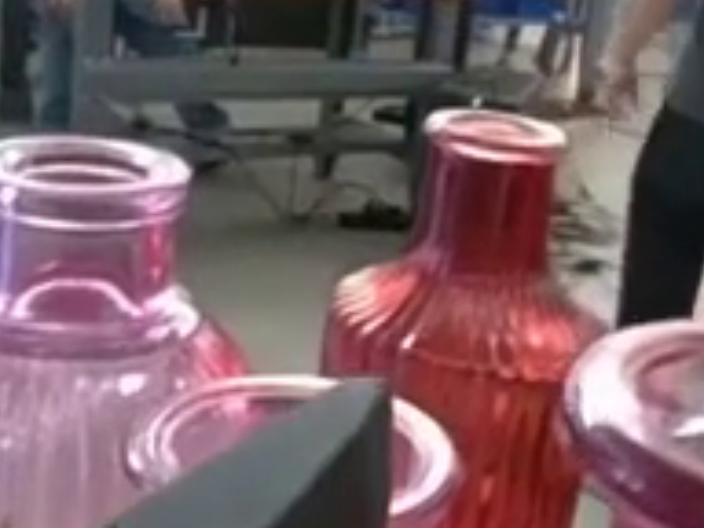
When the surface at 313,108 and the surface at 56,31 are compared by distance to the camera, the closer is the surface at 56,31.
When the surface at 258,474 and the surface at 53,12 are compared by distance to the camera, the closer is the surface at 258,474.
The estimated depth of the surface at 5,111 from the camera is 360cm.
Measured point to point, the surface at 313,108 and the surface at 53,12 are 110cm apart.
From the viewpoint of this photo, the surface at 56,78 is 339cm away.
